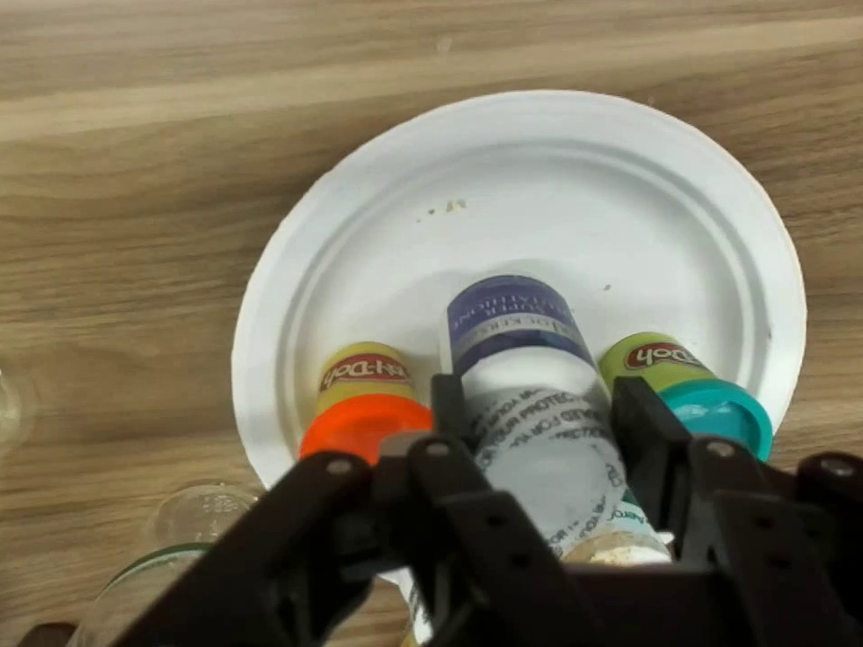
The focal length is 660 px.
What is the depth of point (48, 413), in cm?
26.5
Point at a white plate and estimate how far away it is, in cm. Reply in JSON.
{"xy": [616, 205], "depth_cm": 24.1}
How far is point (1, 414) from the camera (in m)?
0.262
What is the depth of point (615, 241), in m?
0.250
